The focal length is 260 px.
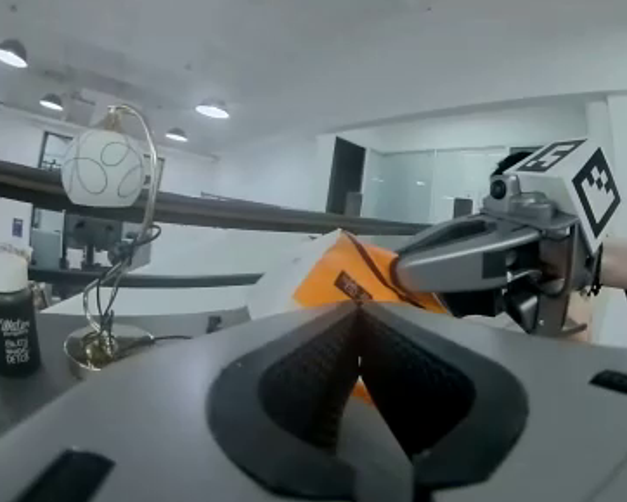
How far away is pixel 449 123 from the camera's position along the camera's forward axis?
11.078ft

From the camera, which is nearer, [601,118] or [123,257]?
[123,257]

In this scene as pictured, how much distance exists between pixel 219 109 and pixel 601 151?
429.9 cm

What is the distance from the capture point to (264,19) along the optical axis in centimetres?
248.8

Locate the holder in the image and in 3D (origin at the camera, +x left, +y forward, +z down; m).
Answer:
[335, 274], at (-0.013, 0.160, 0.014)

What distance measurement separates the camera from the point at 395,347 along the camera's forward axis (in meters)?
0.090

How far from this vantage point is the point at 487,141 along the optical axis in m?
3.040

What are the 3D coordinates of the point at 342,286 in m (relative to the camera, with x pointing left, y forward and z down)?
(-0.017, 0.159, 0.021)

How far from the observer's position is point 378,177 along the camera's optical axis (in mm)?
4756

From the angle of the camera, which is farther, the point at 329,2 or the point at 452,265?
the point at 329,2

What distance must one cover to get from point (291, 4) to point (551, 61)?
9.445 ft

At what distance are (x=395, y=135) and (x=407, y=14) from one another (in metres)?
2.273

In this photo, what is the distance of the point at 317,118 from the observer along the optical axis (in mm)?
3217

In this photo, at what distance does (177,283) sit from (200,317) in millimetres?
165

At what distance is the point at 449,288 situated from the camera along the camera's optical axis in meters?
0.165

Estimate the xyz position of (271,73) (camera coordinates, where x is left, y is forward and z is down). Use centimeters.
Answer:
(81.0, 366.4, -285.1)

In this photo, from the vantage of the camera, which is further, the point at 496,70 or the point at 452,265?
the point at 496,70

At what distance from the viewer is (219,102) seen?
3.464m
